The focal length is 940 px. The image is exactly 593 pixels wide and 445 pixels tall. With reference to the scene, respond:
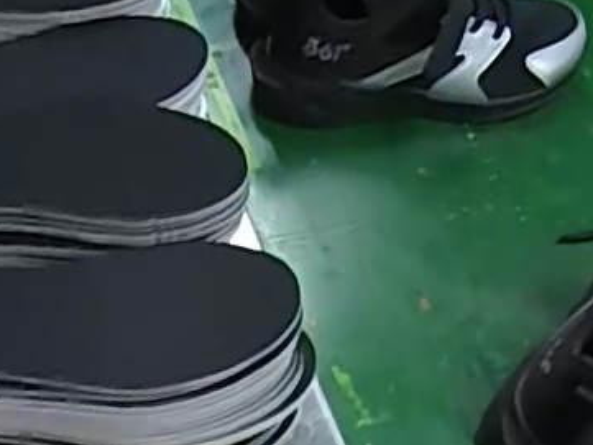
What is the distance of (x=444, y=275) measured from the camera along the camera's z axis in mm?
595

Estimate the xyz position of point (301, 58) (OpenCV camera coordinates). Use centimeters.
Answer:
(0.4, -10.7, 61.9)

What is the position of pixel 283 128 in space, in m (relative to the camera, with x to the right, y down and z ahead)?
(-0.009, -0.065, 0.654)

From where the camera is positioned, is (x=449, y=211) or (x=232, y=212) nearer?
(x=232, y=212)

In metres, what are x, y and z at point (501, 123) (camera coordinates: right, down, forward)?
(0.146, -0.070, 0.664)

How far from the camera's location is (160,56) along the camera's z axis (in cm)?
53.3

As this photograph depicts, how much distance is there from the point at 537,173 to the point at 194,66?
0.842 ft

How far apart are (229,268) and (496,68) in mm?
293

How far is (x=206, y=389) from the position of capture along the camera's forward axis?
0.422 meters

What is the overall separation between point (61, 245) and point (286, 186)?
213 millimetres

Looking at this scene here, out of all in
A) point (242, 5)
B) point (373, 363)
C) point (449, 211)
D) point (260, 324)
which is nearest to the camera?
point (260, 324)

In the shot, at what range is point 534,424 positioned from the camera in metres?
0.478

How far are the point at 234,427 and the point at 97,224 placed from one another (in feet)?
0.384

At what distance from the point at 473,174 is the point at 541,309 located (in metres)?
0.117

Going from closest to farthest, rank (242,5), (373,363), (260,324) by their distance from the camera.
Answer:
(260,324) < (373,363) < (242,5)

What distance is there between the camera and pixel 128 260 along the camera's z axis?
45.5 centimetres

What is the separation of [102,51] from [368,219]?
0.199 meters

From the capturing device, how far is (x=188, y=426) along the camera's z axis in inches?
17.13

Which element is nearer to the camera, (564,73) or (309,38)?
(309,38)

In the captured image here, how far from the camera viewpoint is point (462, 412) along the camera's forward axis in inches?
21.14

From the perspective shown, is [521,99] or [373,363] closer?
[373,363]

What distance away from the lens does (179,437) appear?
440mm

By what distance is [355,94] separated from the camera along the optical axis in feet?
2.098
